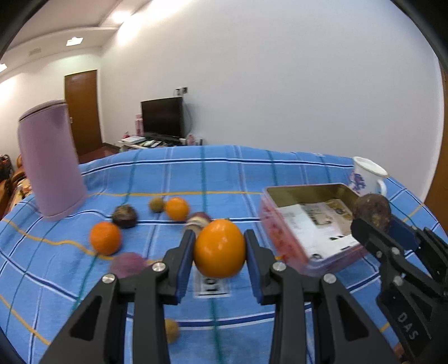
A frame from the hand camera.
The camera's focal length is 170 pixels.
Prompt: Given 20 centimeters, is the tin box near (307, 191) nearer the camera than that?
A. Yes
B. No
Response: B

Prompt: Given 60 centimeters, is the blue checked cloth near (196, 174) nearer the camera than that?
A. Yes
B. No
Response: A

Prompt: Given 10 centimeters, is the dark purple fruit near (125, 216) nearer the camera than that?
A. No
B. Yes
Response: A

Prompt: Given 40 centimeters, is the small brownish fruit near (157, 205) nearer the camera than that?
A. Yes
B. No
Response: A

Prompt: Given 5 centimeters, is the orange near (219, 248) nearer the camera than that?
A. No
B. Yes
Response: A

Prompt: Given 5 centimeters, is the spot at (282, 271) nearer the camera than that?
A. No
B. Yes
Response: A

